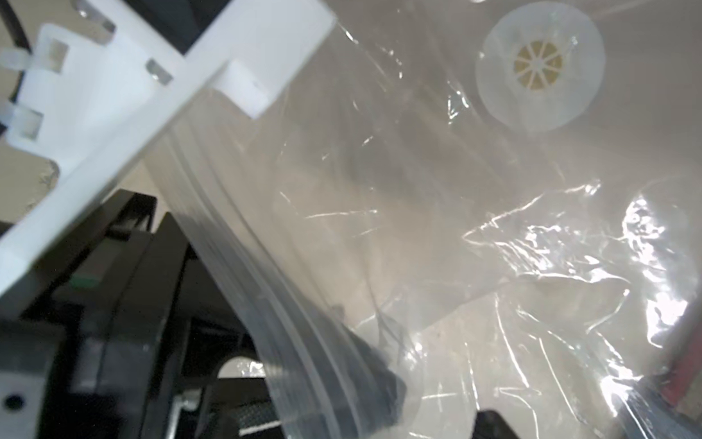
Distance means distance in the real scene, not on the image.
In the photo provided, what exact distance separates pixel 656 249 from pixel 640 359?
4.8 centimetres

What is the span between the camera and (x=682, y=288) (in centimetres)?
19.0

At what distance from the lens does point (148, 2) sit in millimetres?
86

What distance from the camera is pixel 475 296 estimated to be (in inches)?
9.05

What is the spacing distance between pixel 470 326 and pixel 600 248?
7.4cm

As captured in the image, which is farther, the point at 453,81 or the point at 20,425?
the point at 453,81

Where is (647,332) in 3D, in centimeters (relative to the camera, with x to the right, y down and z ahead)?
(13.6, 4.8, 19.7)

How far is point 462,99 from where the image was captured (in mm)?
220

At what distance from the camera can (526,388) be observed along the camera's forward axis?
0.224 meters

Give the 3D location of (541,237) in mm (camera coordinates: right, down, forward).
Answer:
(94, 8, 212)

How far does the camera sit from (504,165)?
0.216 m

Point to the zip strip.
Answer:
(299, 350)

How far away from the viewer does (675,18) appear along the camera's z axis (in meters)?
0.180

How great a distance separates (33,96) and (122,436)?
67mm

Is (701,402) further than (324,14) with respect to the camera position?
Yes

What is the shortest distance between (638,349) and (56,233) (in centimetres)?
22.8

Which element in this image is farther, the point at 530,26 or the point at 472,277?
the point at 472,277

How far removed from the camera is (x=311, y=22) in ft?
0.305
